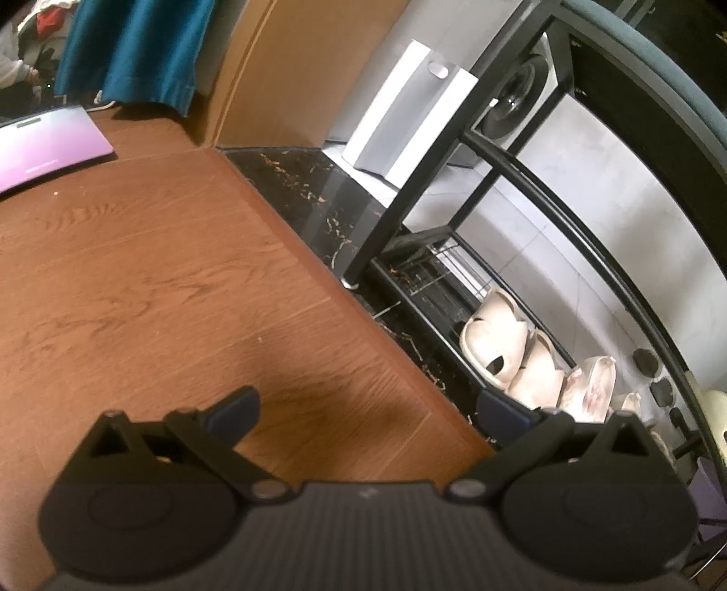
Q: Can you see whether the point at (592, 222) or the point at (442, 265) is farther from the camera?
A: The point at (592, 222).
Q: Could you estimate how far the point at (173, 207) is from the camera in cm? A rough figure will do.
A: ~40 cm.
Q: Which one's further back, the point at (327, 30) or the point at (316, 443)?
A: The point at (327, 30).
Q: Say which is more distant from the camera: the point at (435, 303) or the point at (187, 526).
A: The point at (435, 303).
